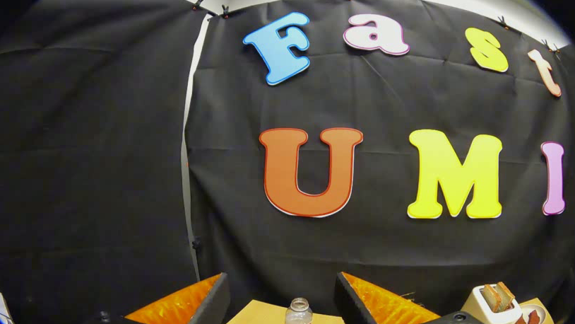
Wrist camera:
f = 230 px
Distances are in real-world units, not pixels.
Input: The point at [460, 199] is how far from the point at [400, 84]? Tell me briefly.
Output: I get 40.9 cm.
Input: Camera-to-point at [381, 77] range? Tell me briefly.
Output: 58.4 cm, roughly.
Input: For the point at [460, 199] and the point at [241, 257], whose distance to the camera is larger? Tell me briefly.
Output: The point at [241, 257] is the more distant one.
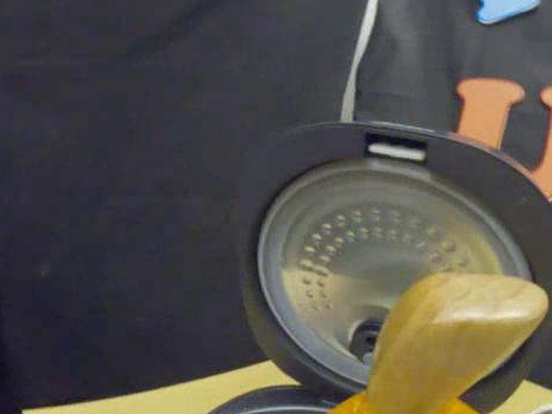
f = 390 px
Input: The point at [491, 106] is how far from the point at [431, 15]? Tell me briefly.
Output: I get 36.6 cm.
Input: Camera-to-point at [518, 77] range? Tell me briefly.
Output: 67.5 cm, roughly.
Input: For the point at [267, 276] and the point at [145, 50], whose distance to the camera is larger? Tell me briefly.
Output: The point at [145, 50] is the more distant one.
